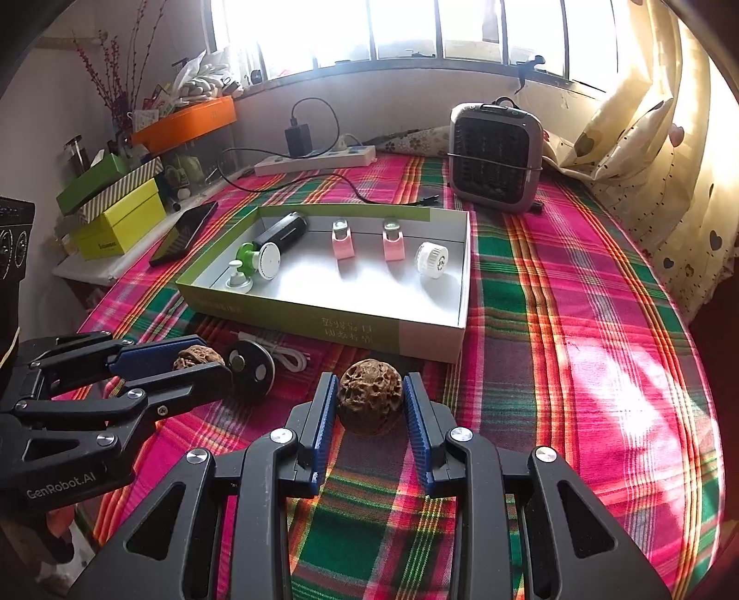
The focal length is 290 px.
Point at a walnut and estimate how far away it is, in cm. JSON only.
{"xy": [370, 388], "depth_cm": 10.2}
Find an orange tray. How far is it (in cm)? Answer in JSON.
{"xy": [206, 117], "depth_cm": 44.8}
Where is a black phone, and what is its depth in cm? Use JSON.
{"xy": [175, 244], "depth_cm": 33.2}
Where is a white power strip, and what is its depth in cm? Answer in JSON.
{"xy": [358, 155], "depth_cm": 46.8}
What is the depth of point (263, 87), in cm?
50.6
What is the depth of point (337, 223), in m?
0.275
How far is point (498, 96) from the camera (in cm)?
41.0
